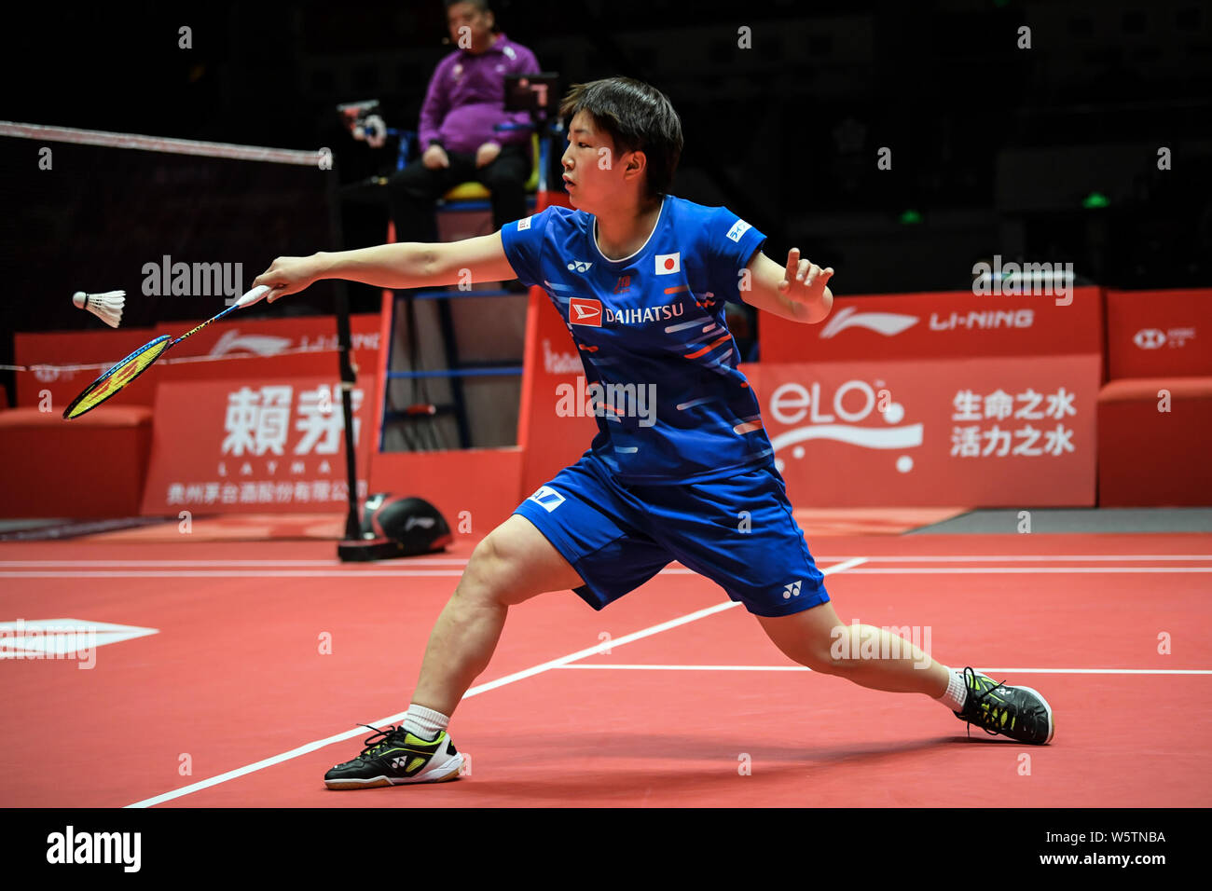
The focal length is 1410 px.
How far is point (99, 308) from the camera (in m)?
4.23
